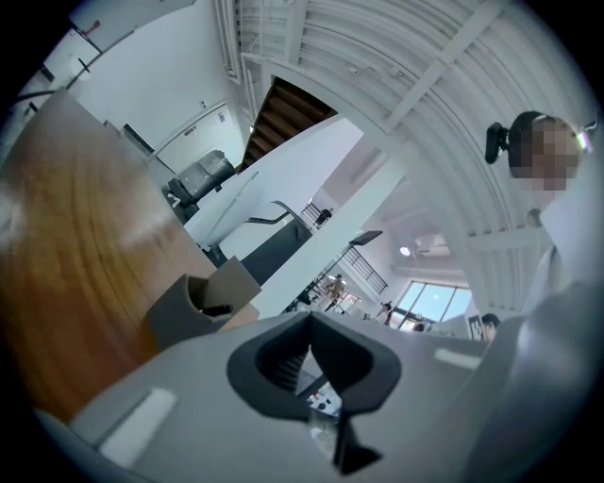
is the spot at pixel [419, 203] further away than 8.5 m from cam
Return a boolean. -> false
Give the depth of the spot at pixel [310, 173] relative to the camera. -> 2.21 m
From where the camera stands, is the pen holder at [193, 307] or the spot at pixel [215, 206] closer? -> the pen holder at [193, 307]
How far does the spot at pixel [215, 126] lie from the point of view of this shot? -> 2.48 m
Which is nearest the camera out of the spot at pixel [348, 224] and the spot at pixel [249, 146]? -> the spot at pixel [348, 224]
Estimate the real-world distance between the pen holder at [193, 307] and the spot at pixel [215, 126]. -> 4.09 m
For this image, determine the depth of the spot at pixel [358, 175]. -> 5.32 m
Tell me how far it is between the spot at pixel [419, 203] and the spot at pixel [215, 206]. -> 5.97 m
